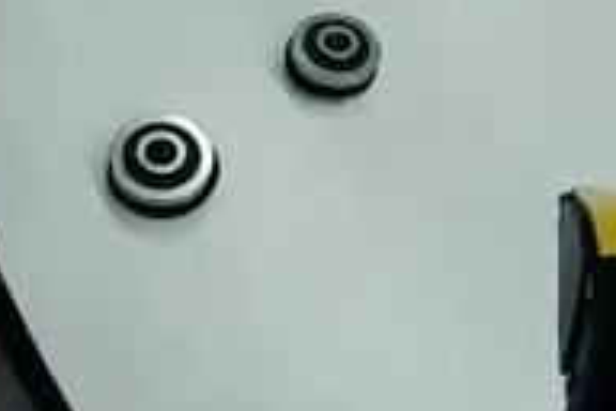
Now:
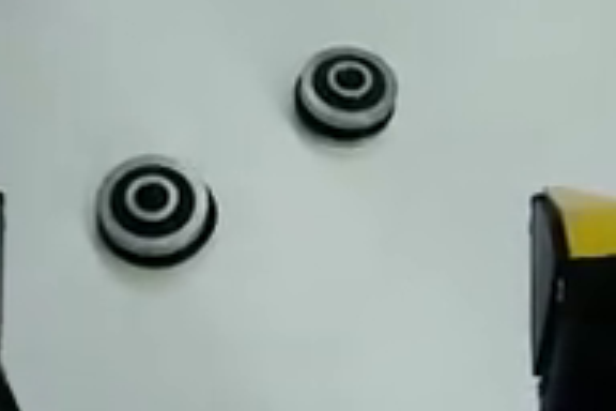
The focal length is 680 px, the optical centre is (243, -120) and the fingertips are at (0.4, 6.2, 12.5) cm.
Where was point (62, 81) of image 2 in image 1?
[62, 44]
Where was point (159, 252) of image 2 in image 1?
[168, 203]
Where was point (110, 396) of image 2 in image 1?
[128, 340]
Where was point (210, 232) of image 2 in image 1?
[214, 185]
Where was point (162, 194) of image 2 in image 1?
[170, 148]
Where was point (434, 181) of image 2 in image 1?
[421, 141]
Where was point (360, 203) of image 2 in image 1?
[352, 161]
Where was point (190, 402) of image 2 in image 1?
[204, 344]
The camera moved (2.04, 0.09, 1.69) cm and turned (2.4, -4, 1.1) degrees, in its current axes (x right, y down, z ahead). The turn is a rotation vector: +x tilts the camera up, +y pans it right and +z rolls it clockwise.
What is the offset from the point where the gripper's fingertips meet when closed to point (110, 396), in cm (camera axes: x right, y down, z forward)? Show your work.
In image 1: (128, 340)
Lens distortion: too large to triangulate
Estimated depth ≈ 17.8 cm
Right of the camera ≈ -4.5 cm
Down from the camera ≈ 17.4 cm
Offset = (right, down, depth) - fingertips = (-4.5, 17.4, 17.8) - (0.4, 6.2, 12.5) = (-4.9, 11.2, 5.3) cm
Would closing now pinch that exact spot? no
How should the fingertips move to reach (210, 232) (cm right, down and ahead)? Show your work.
In image 1: (214, 185)
Lens distortion: large, but it has little effect on this depth
Corrected for the turn = (214, 185) rotated by (-2.4, 4, -1.1) degrees = (268, 220)
Shift in x = 268 - 210 = 58 px
Pixels from centre = 268 - 243 = 25 px
Depth = (focal length · move right - pixels from centre · move ahead) / shift = (680 · 2.04 - 25 · 1.69) / 58 = (1387.2 - 42.25) / 58 = 1344.95 / 58 = 23.2 cm
Right of the camera ≈ -1.3 cm
Down from the camera ≈ 13.2 cm
Offset = (right, down, depth) - fingertips = (-1.3, 13.2, 23.2) - (0.4, 6.2, 12.5) = (-1.7, 7.0, 10.7) cm
Would closing now pinch that exact spot? no
